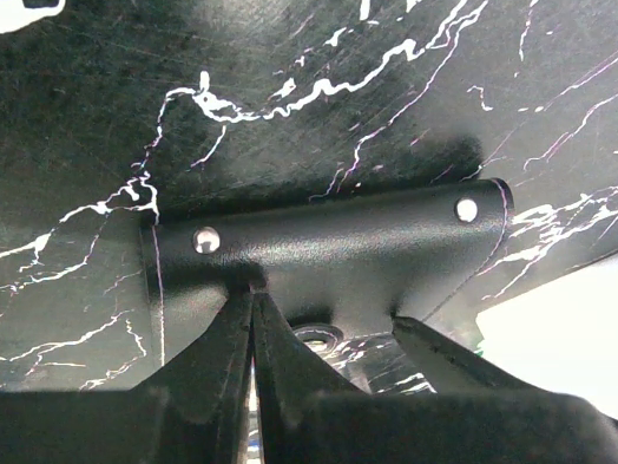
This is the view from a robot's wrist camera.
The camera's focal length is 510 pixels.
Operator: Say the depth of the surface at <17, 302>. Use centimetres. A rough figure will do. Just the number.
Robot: 14
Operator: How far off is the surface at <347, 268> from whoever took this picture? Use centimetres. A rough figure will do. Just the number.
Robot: 15
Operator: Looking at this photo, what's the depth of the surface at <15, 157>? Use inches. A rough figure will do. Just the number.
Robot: 4
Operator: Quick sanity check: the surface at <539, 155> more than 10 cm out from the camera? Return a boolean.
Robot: True
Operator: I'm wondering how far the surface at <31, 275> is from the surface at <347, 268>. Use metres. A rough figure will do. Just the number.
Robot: 0.09
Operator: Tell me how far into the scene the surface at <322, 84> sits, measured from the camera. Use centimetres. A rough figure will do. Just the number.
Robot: 11
